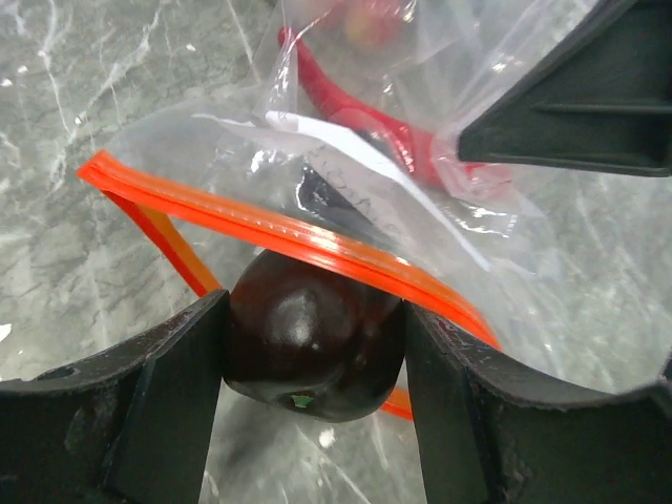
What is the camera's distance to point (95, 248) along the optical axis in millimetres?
182

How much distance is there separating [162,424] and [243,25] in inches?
9.73

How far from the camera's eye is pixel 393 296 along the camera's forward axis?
0.140m

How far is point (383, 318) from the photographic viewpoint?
13.5 centimetres

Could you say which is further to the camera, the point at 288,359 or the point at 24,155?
the point at 24,155

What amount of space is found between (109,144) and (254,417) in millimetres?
139

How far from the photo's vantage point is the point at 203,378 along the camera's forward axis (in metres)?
0.119

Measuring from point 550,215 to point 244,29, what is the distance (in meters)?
0.243

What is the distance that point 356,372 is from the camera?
12.8 cm

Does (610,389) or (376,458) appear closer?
(376,458)

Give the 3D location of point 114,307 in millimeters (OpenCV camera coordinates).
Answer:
(-95, 23, 177)

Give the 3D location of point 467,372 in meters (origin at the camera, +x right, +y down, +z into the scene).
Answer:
(0.028, 0.024, 0.085)

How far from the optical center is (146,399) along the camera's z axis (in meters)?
0.084

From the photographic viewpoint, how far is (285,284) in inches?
5.02

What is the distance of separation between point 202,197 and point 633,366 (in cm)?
29.3

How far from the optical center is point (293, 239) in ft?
0.383

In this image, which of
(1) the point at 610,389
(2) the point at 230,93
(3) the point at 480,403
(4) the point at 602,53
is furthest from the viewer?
(1) the point at 610,389
